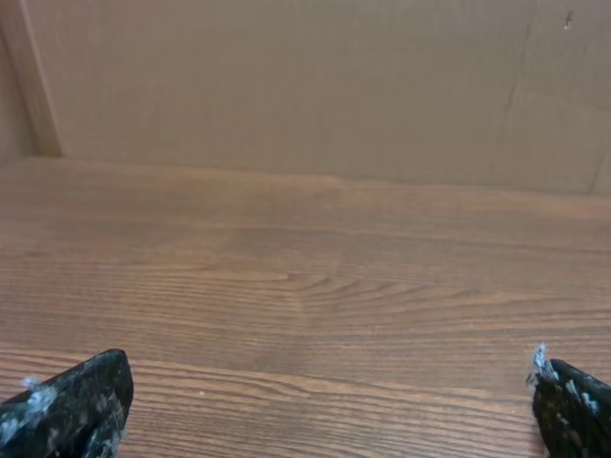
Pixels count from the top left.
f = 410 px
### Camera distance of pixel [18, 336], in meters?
~0.347 meters

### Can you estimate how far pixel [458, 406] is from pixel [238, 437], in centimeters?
~14.8 centimeters

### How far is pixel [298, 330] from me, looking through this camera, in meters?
~0.344 meters

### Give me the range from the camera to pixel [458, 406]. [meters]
~0.276 meters

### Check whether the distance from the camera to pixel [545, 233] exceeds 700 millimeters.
nope

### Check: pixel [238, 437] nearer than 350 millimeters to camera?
yep

